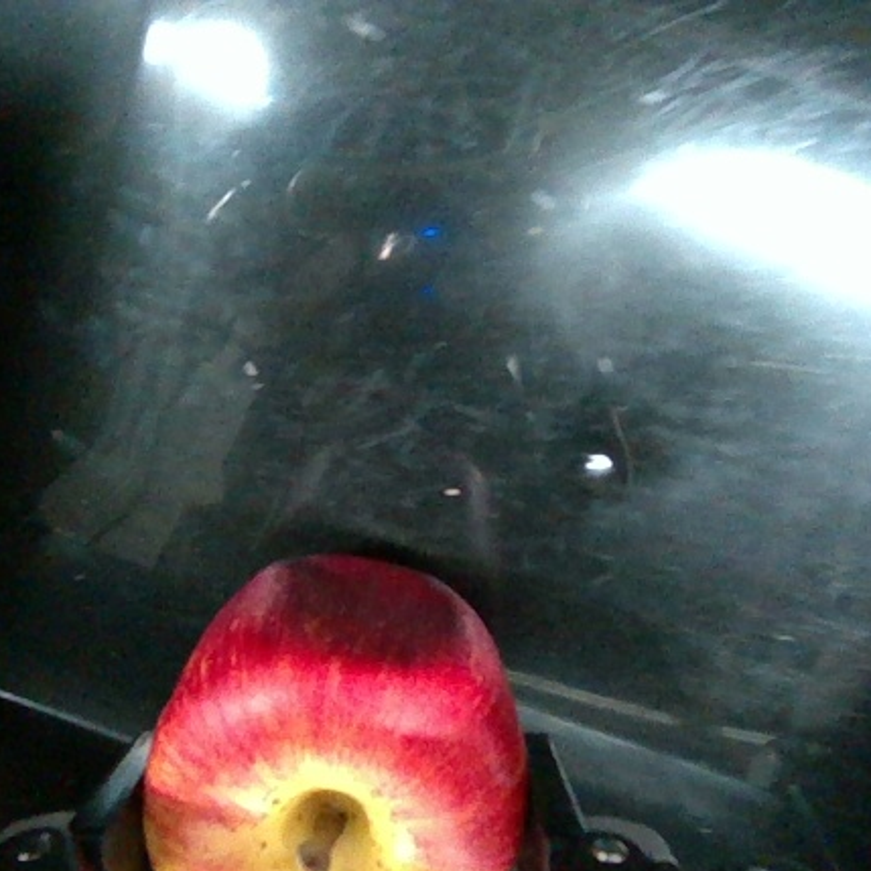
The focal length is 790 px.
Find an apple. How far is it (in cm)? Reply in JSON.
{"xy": [333, 786], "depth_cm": 12.3}
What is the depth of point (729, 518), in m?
0.166
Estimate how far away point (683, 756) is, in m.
0.187
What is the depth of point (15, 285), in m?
0.163
